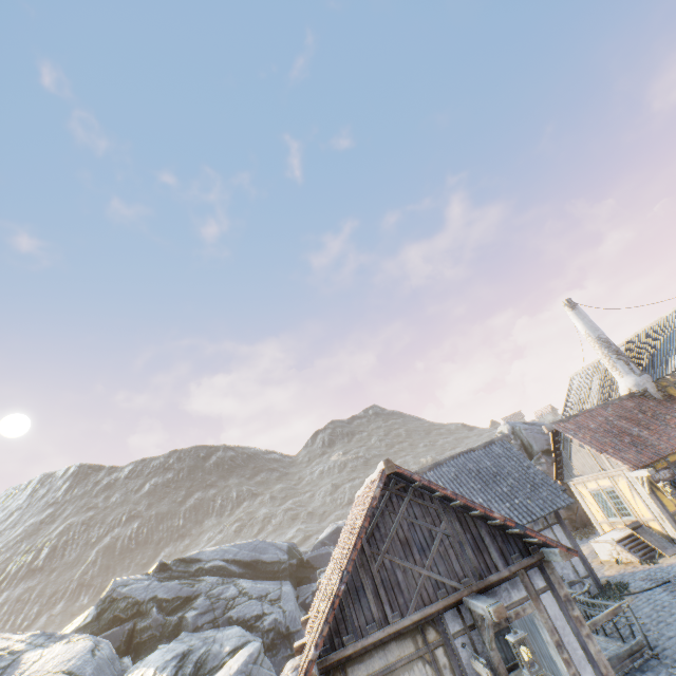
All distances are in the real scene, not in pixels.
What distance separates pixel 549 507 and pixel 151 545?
3485 inches

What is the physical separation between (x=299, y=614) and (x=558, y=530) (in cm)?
1524

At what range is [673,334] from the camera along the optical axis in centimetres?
1834

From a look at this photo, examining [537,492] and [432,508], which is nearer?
[432,508]

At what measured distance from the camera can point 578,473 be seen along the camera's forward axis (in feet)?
56.3

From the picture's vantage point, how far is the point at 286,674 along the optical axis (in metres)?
6.94

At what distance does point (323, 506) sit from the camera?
7219cm

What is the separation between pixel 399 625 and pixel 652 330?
75.3ft

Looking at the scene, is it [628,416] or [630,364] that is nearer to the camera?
[628,416]

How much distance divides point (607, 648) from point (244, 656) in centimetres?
1252

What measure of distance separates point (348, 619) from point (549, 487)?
405 inches

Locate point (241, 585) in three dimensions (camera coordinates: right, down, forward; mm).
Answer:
(-6027, 15446, 21078)

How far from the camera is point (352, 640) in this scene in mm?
6766

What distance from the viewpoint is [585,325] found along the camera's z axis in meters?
20.6

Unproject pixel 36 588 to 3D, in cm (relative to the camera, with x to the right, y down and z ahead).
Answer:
(-5861, 4875, 6569)

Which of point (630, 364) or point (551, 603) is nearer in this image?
point (551, 603)

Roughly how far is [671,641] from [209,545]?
76.2 m

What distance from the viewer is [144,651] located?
18.0 m

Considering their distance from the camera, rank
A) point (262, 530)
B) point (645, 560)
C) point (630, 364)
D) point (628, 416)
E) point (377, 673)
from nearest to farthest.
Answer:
point (377, 673) < point (645, 560) < point (628, 416) < point (630, 364) < point (262, 530)

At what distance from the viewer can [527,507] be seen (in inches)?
502

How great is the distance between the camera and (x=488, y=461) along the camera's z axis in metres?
15.1

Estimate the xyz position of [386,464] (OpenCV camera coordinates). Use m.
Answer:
(1.12, 2.94, 7.88)

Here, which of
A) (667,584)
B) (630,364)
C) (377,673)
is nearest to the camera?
(377,673)
